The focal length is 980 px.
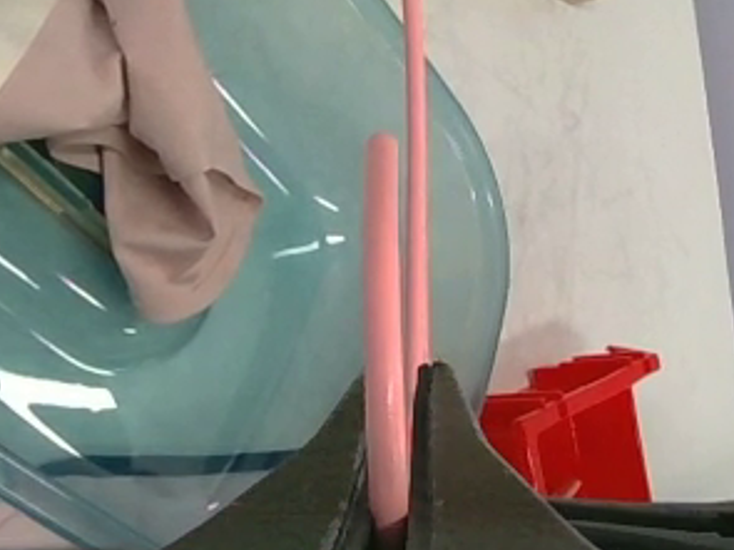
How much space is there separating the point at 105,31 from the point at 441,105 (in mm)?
152

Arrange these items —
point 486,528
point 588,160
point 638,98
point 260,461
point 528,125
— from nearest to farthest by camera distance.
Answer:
point 486,528 → point 260,461 → point 528,125 → point 588,160 → point 638,98

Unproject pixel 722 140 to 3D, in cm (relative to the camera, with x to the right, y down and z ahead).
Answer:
(32.9, -12.4, 87.9)

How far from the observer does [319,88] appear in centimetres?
45.0

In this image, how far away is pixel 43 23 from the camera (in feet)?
1.07

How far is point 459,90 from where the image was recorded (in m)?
0.57

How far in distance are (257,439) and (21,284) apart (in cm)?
12.3

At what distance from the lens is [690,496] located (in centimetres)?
72.0

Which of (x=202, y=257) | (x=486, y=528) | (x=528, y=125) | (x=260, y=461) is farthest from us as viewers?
(x=528, y=125)

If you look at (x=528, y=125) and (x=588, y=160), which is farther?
(x=588, y=160)

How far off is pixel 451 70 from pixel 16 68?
308mm

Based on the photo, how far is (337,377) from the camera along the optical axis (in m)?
0.47

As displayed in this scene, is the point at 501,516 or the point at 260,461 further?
the point at 260,461

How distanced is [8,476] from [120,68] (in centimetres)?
14.8

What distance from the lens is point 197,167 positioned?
357 mm

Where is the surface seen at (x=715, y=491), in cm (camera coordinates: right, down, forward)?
(27.5, 17.1, 75.0)

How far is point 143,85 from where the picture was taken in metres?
0.35

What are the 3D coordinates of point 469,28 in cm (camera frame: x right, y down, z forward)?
(6.2, -14.7, 58.2)

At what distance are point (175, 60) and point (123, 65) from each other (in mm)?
18

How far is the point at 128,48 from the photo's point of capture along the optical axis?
1.132ft

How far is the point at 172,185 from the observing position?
0.37 m

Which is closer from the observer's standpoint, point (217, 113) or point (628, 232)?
point (217, 113)

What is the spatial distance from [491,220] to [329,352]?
9.9 centimetres
